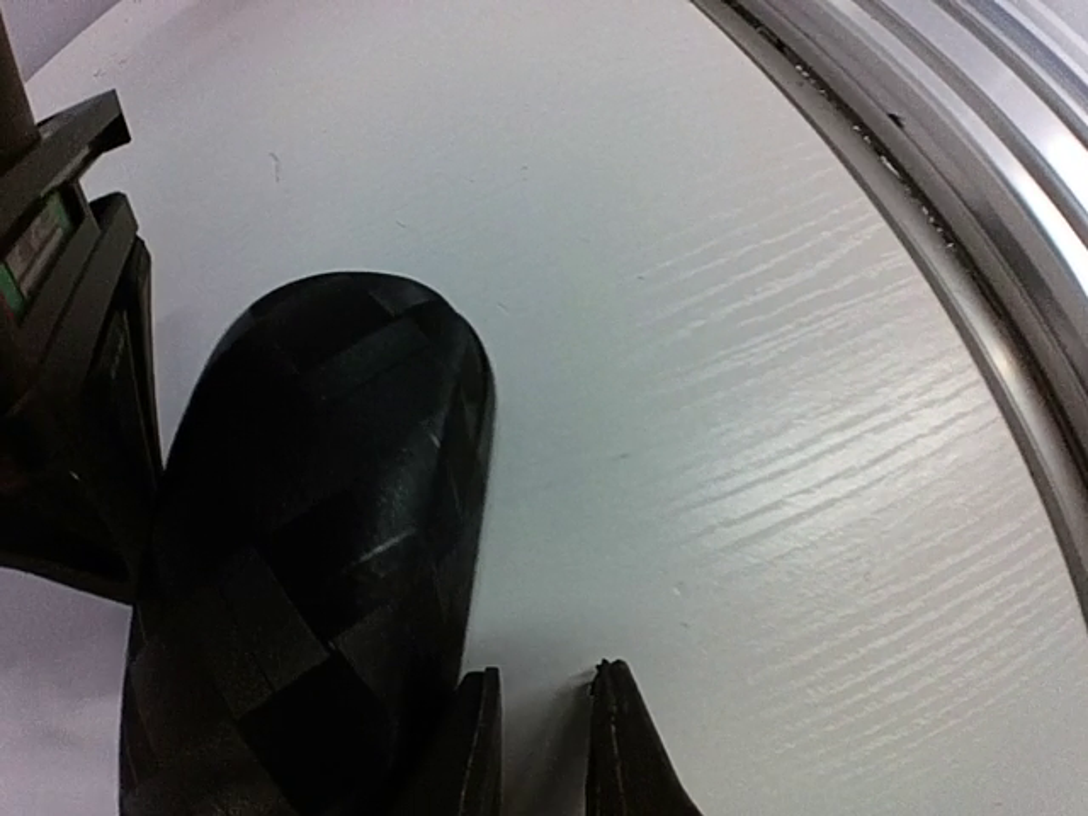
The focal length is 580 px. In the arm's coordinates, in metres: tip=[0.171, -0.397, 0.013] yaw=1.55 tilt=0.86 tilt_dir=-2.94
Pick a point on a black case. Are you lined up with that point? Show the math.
Black case: at (306, 561)
Spot straight below the gripper: (536, 693)
Offset right in the image ~ -0.025 m
Offset up in the image ~ 0.020 m
Image right, in the arm's axes = (cos(yaw), sin(yaw)) = (cos(1.55), sin(1.55)) = (0.021, 1.000)
Image up, in the arm's axes = (-sin(yaw), cos(yaw)) = (-1.000, 0.021)
Move = offset right * image right + offset up * image up = -0.025 * (0.021, 1.000) + 0.020 * (-1.000, 0.021) = (-0.021, -0.025) m
Goal = tip + move = (0.171, -0.397) + (-0.021, -0.025) = (0.150, -0.422) m
Distance to move = sqrt((-0.021)**2 + (-0.025)**2) = 0.033 m
Lined up (within 0.02 m)? 0.033 >= 0.02, so no
